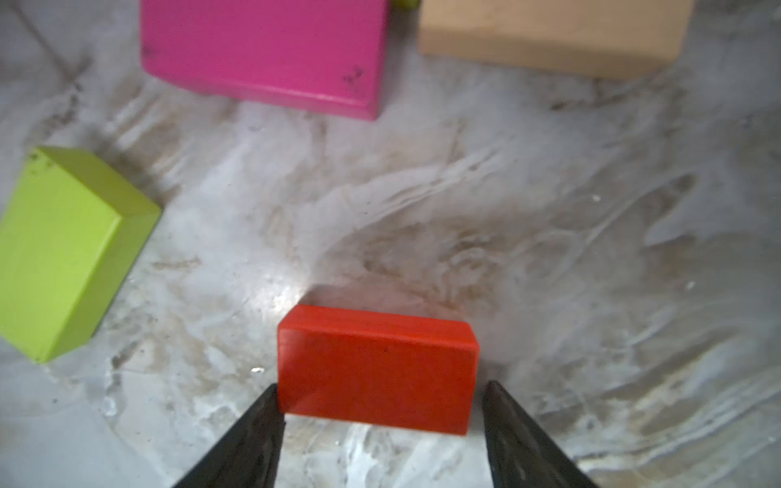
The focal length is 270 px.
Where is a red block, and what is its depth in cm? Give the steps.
Position in the image: (367, 367)
Edges: (278, 358), (475, 379)
Apparent span = √((475 − 278)² + (379 − 358)²) = 198 px
True span ≈ 5.9 cm
Depth = focal length × true span / apparent span = 270 × 5.9 / 198 = 8.0 cm
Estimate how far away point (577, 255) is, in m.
0.085
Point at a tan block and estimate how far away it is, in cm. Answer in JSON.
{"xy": [616, 39], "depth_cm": 6.2}
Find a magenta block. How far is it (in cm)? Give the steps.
Position in the image: (291, 53)
Edges: (142, 59), (383, 59)
Apparent span = 383 − 142 = 241 px
True span ≈ 6.1 cm
Depth = focal length × true span / apparent span = 270 × 6.1 / 241 = 6.8 cm
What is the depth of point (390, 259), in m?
0.089
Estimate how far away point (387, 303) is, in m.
0.092
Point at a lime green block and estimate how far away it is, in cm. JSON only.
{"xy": [77, 222], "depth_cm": 7.9}
